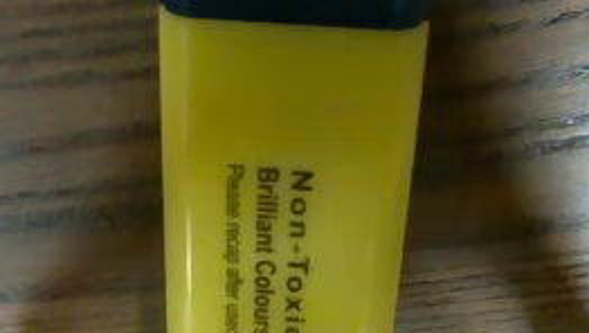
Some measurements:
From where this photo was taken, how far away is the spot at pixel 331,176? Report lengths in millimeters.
Estimated at 69 millimeters.
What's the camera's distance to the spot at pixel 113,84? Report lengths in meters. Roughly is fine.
Looks like 0.08 meters.
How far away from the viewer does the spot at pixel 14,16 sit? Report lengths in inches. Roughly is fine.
Around 3 inches.
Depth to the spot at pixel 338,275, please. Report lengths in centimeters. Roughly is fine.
Maybe 7 centimeters.
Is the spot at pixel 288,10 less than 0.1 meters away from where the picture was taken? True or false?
True.
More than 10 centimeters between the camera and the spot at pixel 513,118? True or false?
False.
